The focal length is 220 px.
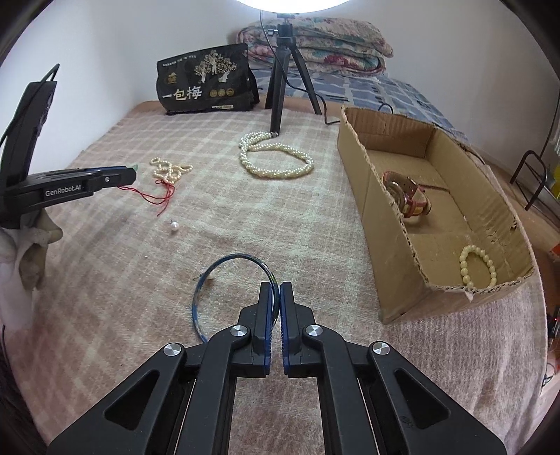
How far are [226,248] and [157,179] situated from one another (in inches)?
6.20

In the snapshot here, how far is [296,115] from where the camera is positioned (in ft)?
1.188

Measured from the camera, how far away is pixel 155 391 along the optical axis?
44 mm

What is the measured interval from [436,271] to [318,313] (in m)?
0.113

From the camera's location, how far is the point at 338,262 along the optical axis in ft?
0.551

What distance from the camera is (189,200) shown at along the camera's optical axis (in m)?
0.219

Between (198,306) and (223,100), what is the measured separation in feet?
1.301

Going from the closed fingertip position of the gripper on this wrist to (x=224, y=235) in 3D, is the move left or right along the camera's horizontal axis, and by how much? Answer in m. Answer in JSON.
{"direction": "left", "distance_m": 0.047}

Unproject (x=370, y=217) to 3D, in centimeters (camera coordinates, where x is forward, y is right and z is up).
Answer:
(16.5, 7.7, 1.2)

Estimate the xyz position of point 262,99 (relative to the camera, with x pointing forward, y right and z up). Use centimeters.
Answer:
(43.3, -3.1, 31.0)

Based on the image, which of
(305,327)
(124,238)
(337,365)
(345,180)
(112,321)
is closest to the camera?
(337,365)

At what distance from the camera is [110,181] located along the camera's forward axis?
0.151 metres

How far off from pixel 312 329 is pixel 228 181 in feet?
0.646

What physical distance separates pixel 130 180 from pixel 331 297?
8.72 inches

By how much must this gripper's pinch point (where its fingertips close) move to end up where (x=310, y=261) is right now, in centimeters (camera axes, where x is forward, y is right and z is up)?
(4.0, 2.7, 1.4)

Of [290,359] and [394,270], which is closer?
[290,359]

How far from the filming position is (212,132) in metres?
0.324

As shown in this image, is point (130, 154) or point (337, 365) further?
point (130, 154)

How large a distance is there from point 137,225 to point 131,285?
7.3cm

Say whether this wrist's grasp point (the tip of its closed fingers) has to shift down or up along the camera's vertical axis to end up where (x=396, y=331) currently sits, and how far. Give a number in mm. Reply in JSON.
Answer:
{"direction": "down", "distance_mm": 37}

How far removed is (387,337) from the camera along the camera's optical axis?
127mm

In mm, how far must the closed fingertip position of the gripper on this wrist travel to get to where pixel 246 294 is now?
34

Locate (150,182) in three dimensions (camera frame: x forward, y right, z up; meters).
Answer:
(0.245, -0.164, 0.066)

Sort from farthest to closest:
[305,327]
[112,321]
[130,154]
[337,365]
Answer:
1. [130,154]
2. [112,321]
3. [305,327]
4. [337,365]

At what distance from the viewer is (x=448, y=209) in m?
0.203

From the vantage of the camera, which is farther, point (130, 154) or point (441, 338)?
point (130, 154)

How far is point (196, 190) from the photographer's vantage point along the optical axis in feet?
0.749
